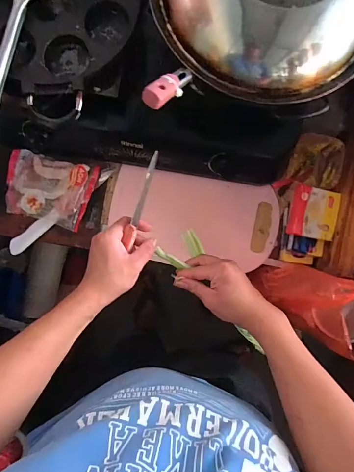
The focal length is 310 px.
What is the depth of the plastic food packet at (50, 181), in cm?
59.7
